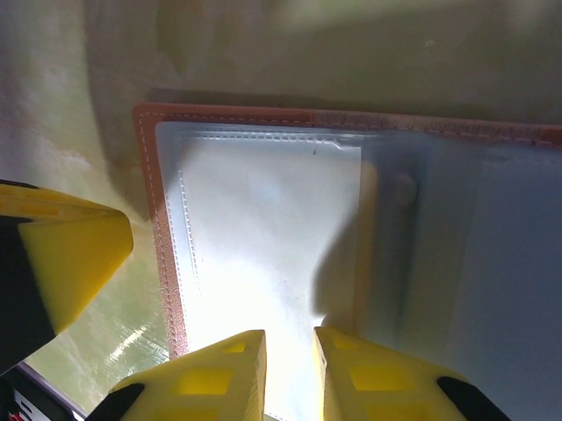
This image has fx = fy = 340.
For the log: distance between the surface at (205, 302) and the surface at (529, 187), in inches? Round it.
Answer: Approximately 4 in
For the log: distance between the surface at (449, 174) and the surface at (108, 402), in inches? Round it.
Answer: Approximately 3 in
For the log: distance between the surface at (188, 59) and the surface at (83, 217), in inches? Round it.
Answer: Approximately 2 in
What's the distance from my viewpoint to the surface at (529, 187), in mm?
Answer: Approximately 65 mm
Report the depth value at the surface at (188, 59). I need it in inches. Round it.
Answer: Approximately 4 in
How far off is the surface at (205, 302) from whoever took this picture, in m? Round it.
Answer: Approximately 0.13 m
